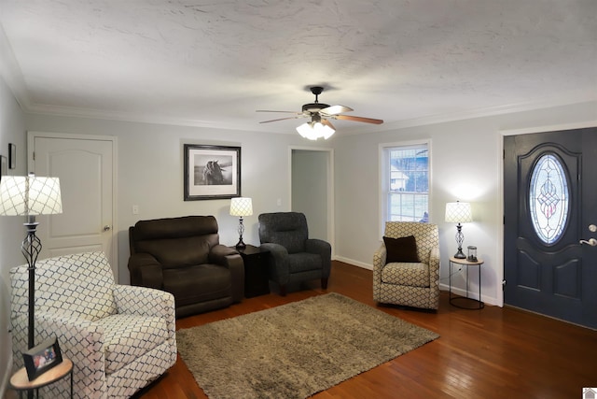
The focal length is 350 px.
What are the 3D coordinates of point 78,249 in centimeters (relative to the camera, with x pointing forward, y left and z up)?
(416, 258, -58)

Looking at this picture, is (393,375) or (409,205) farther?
(409,205)

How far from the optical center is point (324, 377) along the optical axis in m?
2.63

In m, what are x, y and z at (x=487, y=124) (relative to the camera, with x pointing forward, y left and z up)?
(4.10, -2.19, 0.86)

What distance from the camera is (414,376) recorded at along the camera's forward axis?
266cm

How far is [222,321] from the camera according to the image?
3643 mm

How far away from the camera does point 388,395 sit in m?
2.42

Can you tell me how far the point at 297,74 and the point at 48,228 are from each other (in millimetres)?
3320

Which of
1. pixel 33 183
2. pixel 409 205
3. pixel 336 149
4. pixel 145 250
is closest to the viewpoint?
pixel 33 183

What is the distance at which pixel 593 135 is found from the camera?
3354mm

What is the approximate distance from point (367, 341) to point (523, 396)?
47.3 inches

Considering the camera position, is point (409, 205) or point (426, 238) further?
point (409, 205)

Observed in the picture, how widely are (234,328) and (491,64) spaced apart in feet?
10.3

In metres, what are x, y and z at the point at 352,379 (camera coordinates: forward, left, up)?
(2.61, -0.39, -1.32)

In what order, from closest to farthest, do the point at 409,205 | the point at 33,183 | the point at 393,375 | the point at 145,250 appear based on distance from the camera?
1. the point at 33,183
2. the point at 393,375
3. the point at 145,250
4. the point at 409,205

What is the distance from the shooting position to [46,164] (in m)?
3.91

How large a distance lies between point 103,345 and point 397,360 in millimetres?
2167

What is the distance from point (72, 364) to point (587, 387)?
3376 millimetres

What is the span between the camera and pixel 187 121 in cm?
475

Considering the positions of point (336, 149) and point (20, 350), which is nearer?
point (20, 350)

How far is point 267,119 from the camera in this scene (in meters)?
4.73

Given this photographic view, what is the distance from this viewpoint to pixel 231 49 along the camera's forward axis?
223cm

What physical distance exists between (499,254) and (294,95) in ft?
9.64
